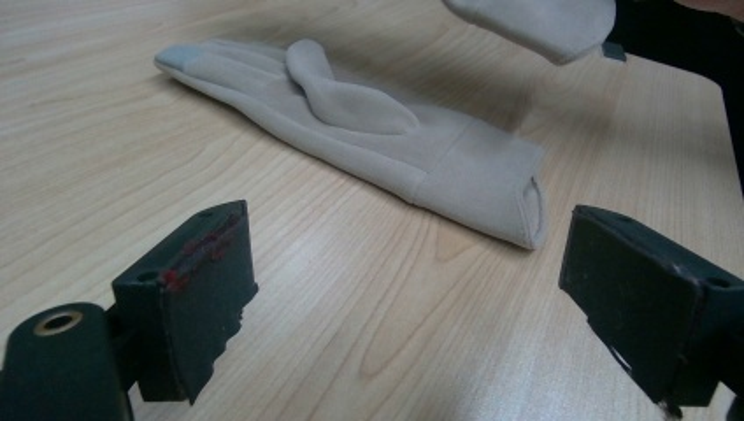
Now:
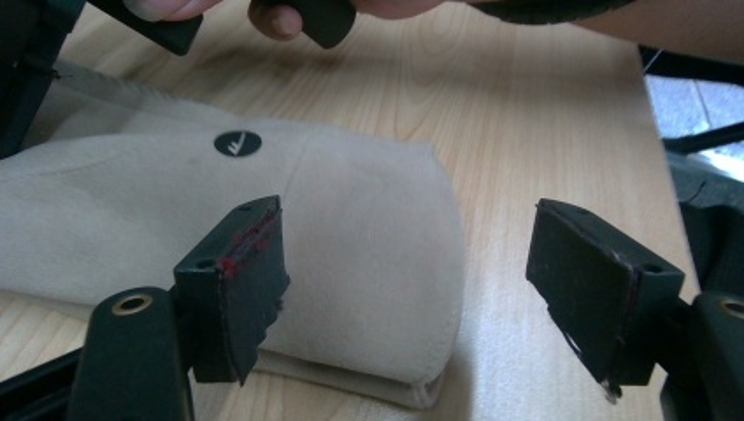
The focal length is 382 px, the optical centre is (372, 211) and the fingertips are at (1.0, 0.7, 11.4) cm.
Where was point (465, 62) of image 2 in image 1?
[578, 100]
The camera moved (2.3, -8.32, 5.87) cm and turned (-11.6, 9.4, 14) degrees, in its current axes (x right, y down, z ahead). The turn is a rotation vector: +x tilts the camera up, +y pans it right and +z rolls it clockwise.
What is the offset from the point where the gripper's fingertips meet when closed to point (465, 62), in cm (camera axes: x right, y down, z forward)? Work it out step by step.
Same point in image 1: (578, 100)
Lens distortion: small
Without the rotation = (578, 100) rotated by (11.6, -9.4, -14) degrees = (476, -21)
Parallax in y = -21 - 62 = -83 px
Pixels from centre = -21 - 211 = -232 px
Depth = (focal length * move down - pixels from centre * move ahead) / parallax = (382 * (-8.32) - (-232) * 5.87) / (-83) = (-3178.24 - (-1361.84)) / (-83) = -1816.4 / (-83) = 21.9 cm
Right of the camera = (x - centre x) * depth / focal length = (465 - 372) * 21.9 / 382 = 5.3 cm
Down from the camera = (y - centre y) * depth / focal length = (62 - 211) * 21.9 / 382 = -8.5 cm
From the fingertips = (right, down, depth) - fingertips = (5.3, -8.5, 21.9) - (1.0, 0.7, 11.4) = (4.3, -9.2, 10.5) cm
Between the fingers? no
